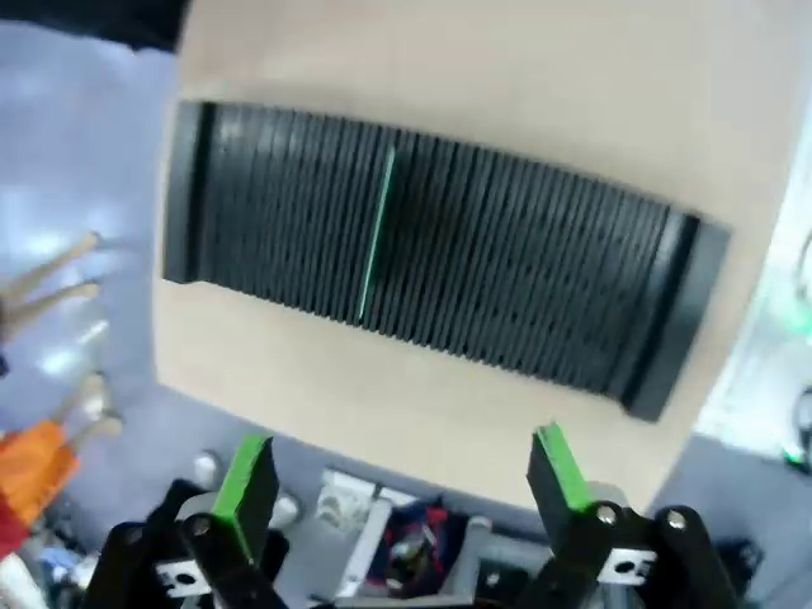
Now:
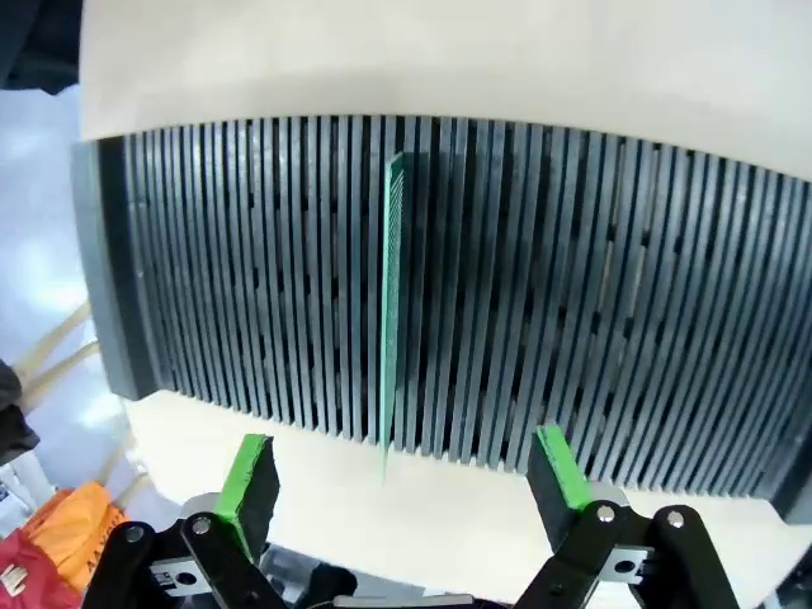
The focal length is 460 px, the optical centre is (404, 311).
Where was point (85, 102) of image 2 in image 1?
[185, 71]
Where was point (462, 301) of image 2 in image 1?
[416, 238]
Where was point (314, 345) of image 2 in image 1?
[322, 255]
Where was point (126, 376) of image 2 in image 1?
[181, 265]
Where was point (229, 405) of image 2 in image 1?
[253, 292]
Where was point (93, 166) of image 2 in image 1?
[196, 118]
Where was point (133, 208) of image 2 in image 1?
[216, 152]
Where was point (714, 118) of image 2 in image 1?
[581, 154]
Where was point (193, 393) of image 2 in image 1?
[227, 283]
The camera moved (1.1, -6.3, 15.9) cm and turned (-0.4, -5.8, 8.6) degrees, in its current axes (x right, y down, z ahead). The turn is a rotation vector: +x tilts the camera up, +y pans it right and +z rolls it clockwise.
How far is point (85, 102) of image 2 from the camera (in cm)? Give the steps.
Match in image 1: (185, 71)
Lens distortion: too large to triangulate
Depth ≈ 25.9 cm
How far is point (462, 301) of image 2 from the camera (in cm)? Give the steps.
Match in image 1: (416, 238)
Lens distortion: small
Without the rotation = (416, 238) rotated by (0.4, 5.8, -8.6) degrees = (451, 230)
Parallax in y = 230 - 301 = -71 px
Pixels from centre = 230 - 311 = -81 px
Depth = (focal length · move down - pixels from centre · move ahead) / parallax = (460 · (-6.3) - (-81) · 15.9) / (-71) = (-2898 - (-1287.9)) / (-71) = -1610.1 / (-71) = 22.7 cm
